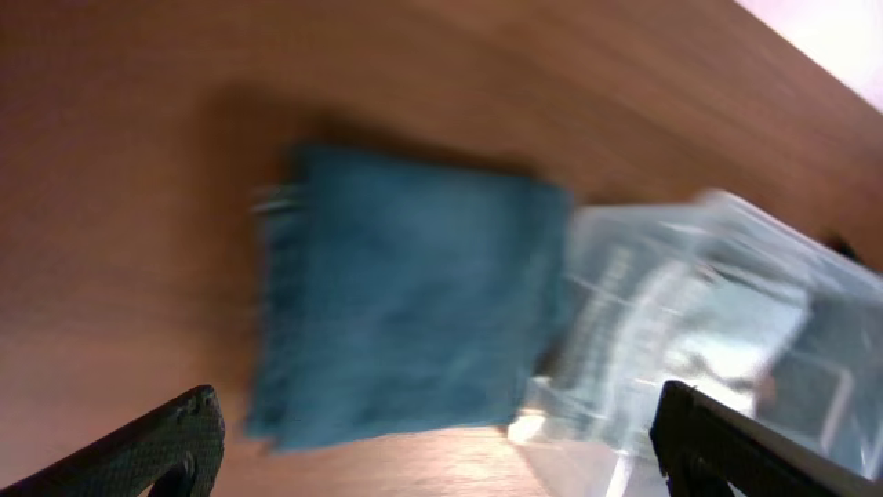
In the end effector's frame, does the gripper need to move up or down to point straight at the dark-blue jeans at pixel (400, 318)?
down
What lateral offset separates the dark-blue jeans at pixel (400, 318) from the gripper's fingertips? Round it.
left 3 cm
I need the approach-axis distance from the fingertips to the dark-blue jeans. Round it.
18 cm
